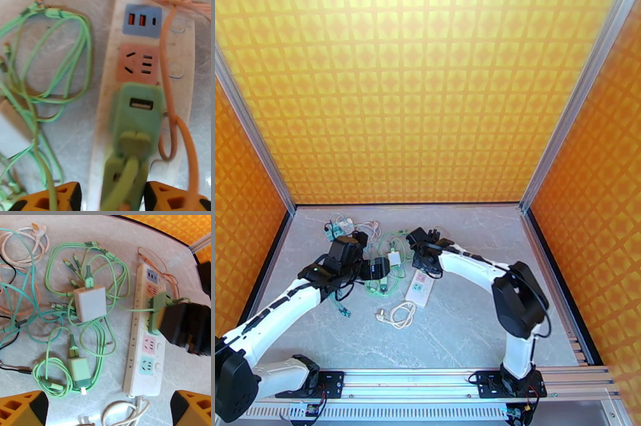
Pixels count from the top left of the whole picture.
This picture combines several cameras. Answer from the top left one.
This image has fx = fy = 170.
Is it a move to the right to line the TCP up with the green plug at pixel (x=138, y=117)? (Y/N) -> Y
I need the offset from my fingertips to the white power strip at pixel (x=185, y=51) along my own left/right, up/down and forward/back axes. (in inches) Use a full sentence. -> To land the fingertips on the white power strip at pixel (x=185, y=51), translate the gripper 2.3 inches right, 2.5 inches up and 2.9 inches forward.
Distance from the jaw tips to the green plug at pixel (x=138, y=117) along the approach axis (inches)? Use a full sentence. -> For the fingertips to be even with the green plug at pixel (x=138, y=117), the arm must advance 0.6 inches.
Homework: given the wrist camera view, must the robot's hand move up or down to point directly at the green plug at pixel (x=138, y=117)? Use a full sentence. -> In the camera picture, the jaws need to travel toward the green plug at pixel (x=138, y=117) by going up.
